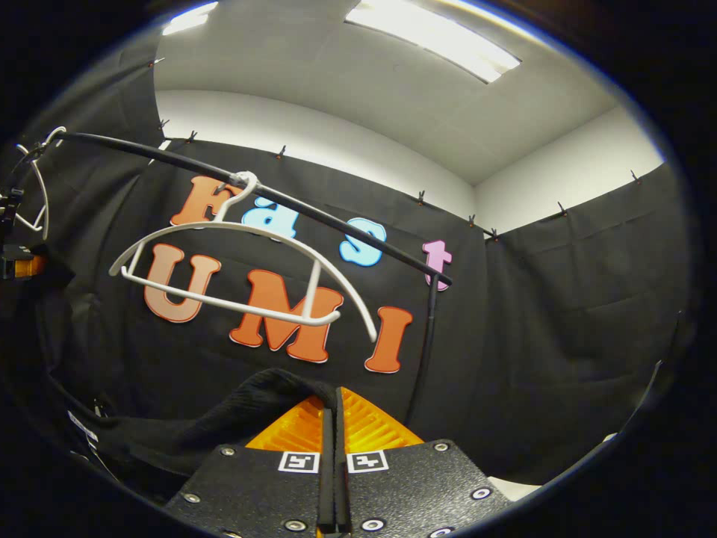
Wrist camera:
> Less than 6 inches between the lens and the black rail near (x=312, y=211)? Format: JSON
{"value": false}
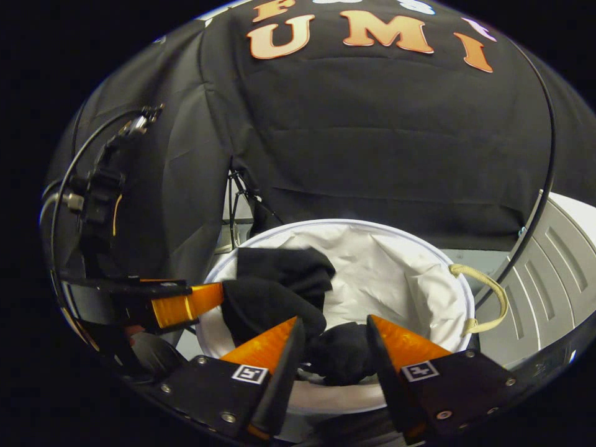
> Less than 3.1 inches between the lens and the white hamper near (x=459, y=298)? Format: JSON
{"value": false}
